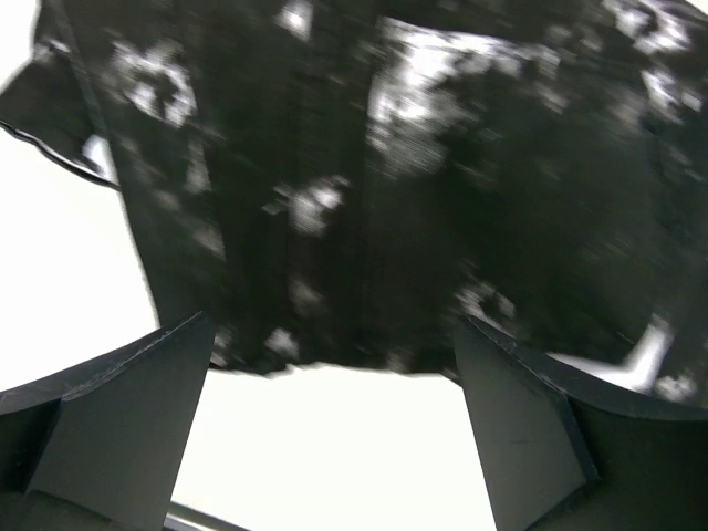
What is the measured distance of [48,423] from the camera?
70 millimetres

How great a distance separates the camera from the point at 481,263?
21.8 centimetres

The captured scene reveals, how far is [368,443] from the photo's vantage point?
0.949 ft

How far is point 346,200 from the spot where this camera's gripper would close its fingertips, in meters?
0.080

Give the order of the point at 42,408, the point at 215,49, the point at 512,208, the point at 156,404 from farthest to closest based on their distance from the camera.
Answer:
the point at 512,208 → the point at 215,49 → the point at 156,404 → the point at 42,408

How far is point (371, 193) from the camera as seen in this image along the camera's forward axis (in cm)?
20.9

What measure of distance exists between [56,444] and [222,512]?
0.837 ft

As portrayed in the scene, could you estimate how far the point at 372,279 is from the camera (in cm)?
22.2

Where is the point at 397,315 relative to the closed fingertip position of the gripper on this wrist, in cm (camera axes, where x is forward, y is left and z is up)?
(7.9, -3.1, -0.6)

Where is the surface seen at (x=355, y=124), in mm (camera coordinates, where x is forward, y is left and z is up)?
(198, -3, 68)

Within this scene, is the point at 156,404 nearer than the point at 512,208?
Yes

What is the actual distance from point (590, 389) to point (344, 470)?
0.800 feet

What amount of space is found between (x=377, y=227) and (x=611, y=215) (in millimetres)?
116

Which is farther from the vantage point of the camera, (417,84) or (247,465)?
(247,465)

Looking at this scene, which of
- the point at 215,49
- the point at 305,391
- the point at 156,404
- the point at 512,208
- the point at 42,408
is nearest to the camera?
the point at 42,408

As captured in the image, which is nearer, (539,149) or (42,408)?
(42,408)

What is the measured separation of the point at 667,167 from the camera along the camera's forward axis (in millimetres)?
210

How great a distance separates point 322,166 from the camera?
0.204 metres

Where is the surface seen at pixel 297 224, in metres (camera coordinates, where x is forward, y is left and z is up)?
(0.213, 0.026, 0.024)

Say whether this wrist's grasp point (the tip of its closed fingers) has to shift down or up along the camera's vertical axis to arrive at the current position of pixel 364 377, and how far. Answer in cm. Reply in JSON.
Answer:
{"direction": "down", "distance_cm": 5.1}

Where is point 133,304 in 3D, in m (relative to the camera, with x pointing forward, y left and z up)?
(0.246, 0.124, -0.019)

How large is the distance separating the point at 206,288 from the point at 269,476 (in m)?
0.144

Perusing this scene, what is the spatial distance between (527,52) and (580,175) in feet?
0.206

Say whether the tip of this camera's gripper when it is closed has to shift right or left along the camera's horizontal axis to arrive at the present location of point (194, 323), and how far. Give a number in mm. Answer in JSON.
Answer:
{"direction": "left", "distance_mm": 43}

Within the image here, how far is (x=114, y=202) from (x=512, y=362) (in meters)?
0.219

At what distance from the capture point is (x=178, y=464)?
12.3 cm

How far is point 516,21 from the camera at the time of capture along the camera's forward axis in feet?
0.638
